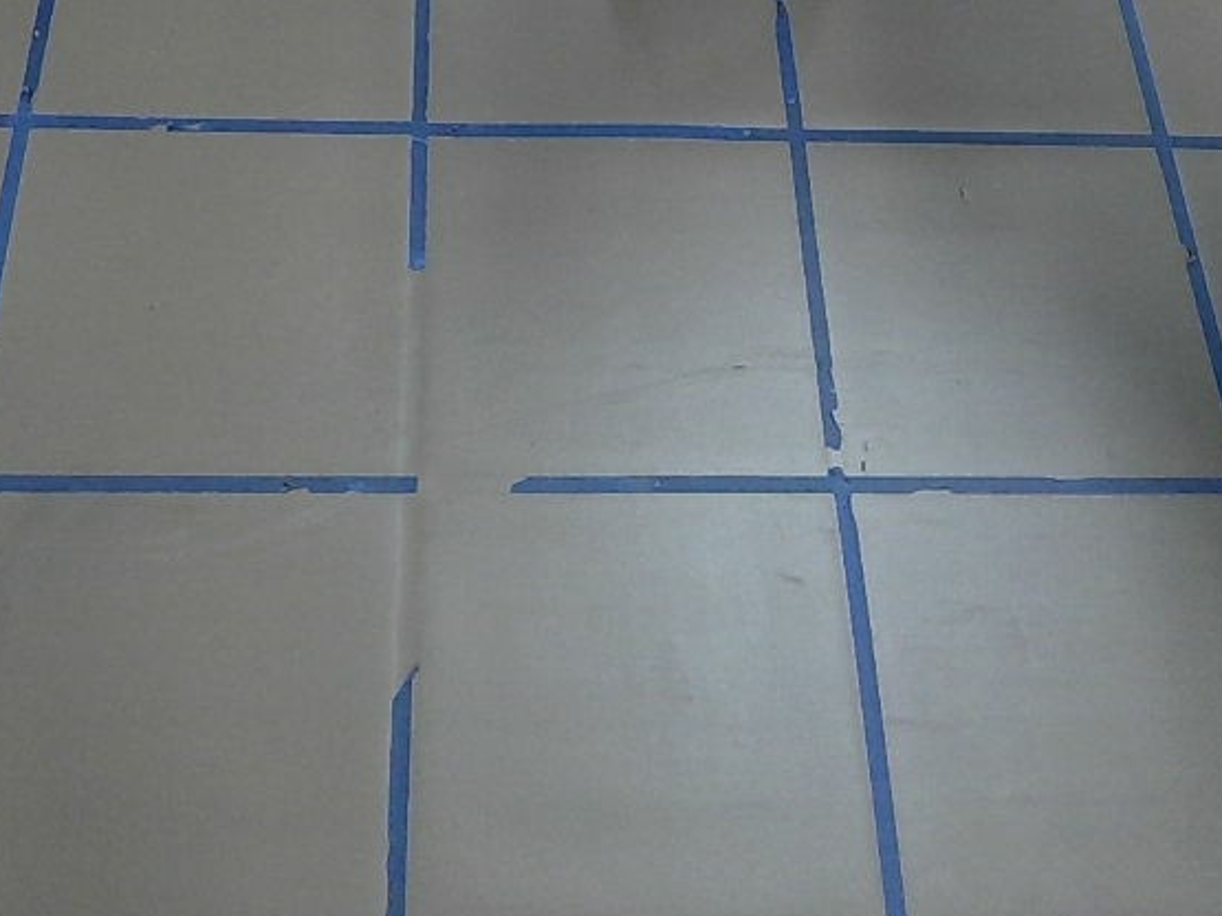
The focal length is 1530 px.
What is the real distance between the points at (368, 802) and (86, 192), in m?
0.404
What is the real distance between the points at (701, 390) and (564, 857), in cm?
26.6
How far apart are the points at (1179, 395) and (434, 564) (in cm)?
44.6
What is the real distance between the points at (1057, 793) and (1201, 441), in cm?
22.9
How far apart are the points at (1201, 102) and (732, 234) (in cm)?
33.7
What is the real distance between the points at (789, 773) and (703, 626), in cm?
8.6
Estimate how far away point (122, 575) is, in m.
0.823
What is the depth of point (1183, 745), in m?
0.801
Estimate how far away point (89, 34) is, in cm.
99.2
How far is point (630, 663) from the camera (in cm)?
80.6
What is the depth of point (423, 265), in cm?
92.0
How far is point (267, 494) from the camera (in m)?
0.845
